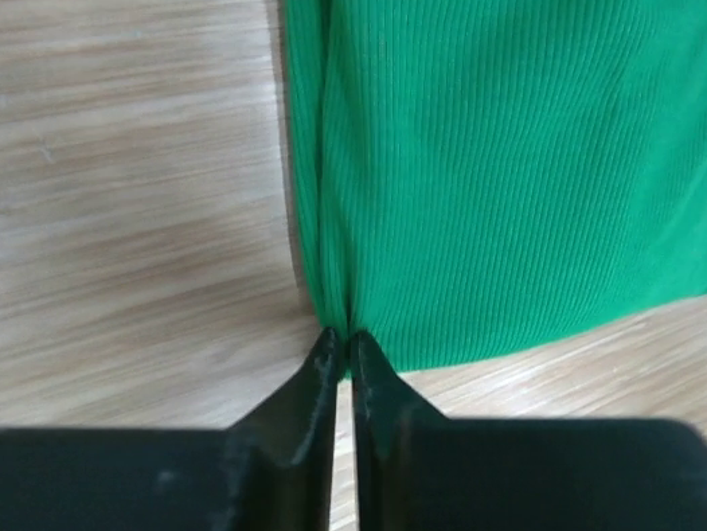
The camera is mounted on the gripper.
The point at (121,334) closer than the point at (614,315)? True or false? True
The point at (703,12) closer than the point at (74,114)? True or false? False
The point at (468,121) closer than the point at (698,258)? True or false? True
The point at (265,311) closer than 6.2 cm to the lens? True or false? False
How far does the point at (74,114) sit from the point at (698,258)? Roughly 22.5 cm
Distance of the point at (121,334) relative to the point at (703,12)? Roughly 19.4 cm
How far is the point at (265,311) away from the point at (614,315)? Roughly 13.4 cm
